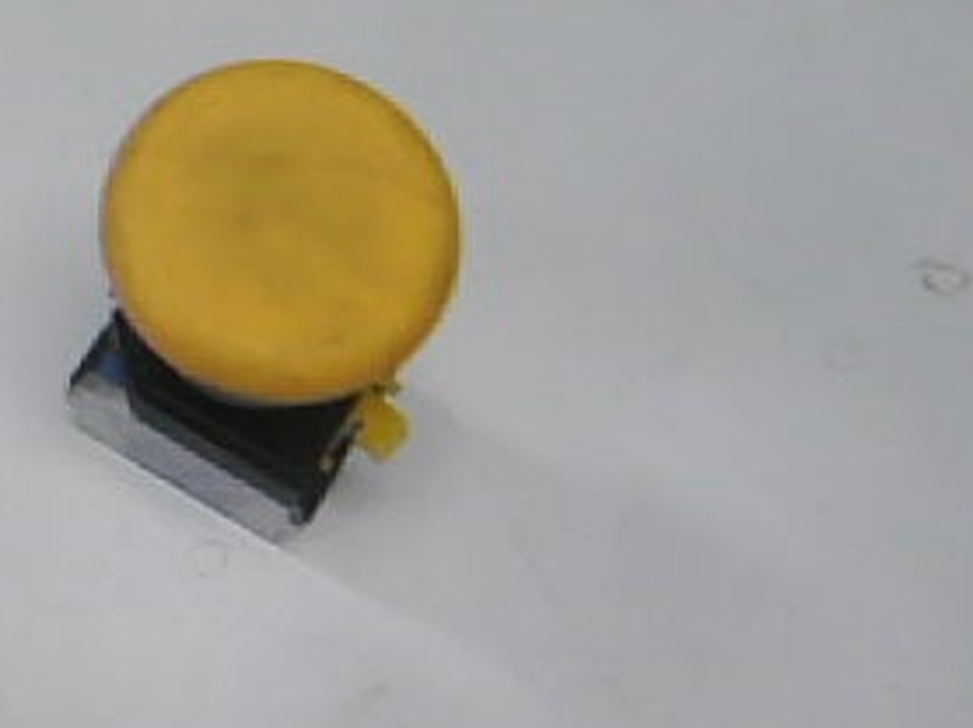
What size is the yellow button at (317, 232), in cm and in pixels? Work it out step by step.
Real size ≈ 3.7 cm
Opposite edges: (103, 232), (456, 232)
Size in the image = 456 - 103 = 353 px
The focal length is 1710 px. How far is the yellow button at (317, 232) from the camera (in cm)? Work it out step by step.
Depth = focal length * real size / size in the image = 1710 * 3.7 / 353 = 17.9 cm
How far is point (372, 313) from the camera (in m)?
0.18
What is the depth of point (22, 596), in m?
0.23
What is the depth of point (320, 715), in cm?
23.5
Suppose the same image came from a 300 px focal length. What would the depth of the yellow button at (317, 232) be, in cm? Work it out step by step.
Depth = focal length * real size / size in the image = 300 * 3.7 / 353 = 3.1 cm
